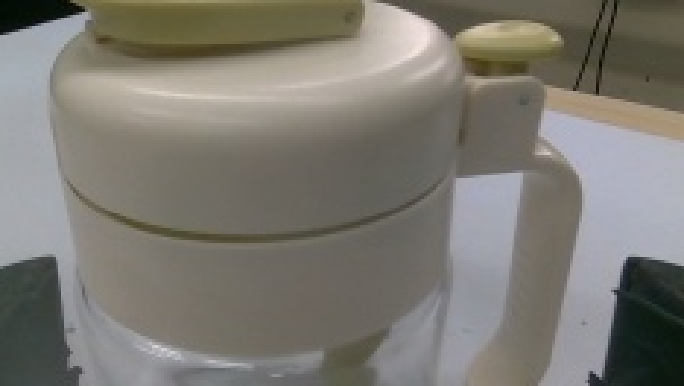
**Question:** Is the cream handle at 530,270 nearer the camera than the point at 10,302, or is it the reverse?
a. the cream handle at 530,270
b. the point at 10,302
**Answer:** b. the point at 10,302

**Question:** Is it more than 20 centimeters from the camera to the jar at 267,258?
a. No
b. Yes
**Answer:** a. No

**Question:** For this image, determine the depth of the point at 296,115.
a. 5.5 centimeters
b. 9.5 centimeters
**Answer:** b. 9.5 centimeters

**Question:** Estimate the distance from the camera to the point at 287,106.
a. 6.7 centimeters
b. 9.5 centimeters
**Answer:** b. 9.5 centimeters

**Question:** Where along the depth axis is the point at 141,317, counting from the camera?
a. 3.2 centimeters
b. 1.7 centimeters
c. 5.9 centimeters
d. 11.0 centimeters
**Answer:** d. 11.0 centimeters

**Question:** Along the viewing direction, how far away is the point at 141,182?
a. 9.8 centimeters
b. 5.3 centimeters
c. 17.9 centimeters
**Answer:** a. 9.8 centimeters

**Question:** How far away does the point at 361,141 sit from the point where this was shot?
a. 9.9 centimeters
b. 17.4 centimeters
**Answer:** a. 9.9 centimeters

